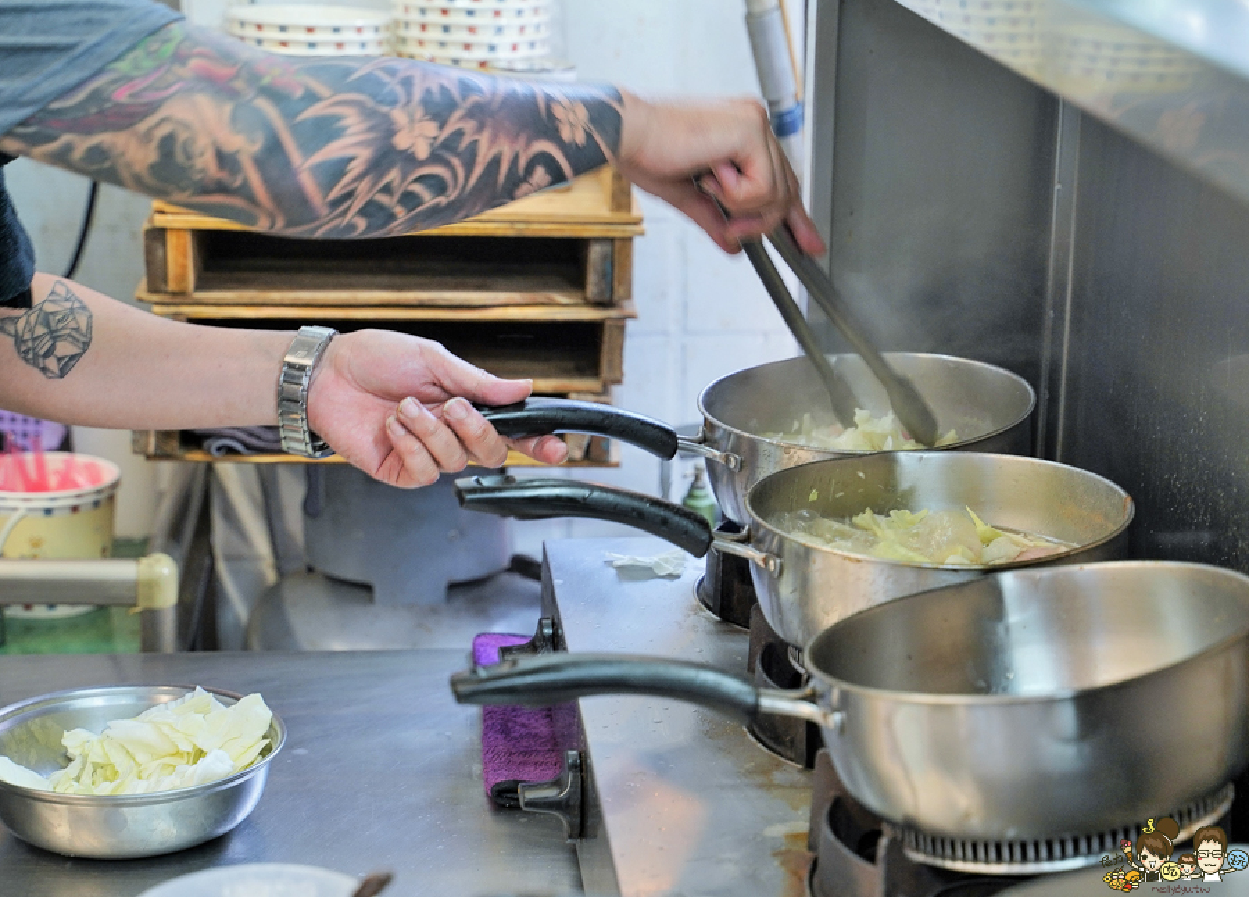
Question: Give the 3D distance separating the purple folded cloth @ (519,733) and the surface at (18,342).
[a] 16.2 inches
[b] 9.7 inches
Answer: [a] 16.2 inches

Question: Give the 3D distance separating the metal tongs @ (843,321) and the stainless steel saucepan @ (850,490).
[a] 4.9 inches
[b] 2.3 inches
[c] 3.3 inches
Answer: [a] 4.9 inches

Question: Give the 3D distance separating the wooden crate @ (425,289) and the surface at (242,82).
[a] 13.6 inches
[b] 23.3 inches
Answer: [b] 23.3 inches

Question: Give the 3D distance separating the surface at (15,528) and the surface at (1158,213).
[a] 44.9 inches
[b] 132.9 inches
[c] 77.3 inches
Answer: [a] 44.9 inches

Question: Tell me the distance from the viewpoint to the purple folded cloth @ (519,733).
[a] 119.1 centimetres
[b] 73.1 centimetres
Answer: [a] 119.1 centimetres

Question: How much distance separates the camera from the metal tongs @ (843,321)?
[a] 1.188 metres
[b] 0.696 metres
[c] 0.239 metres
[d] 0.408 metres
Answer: [a] 1.188 metres

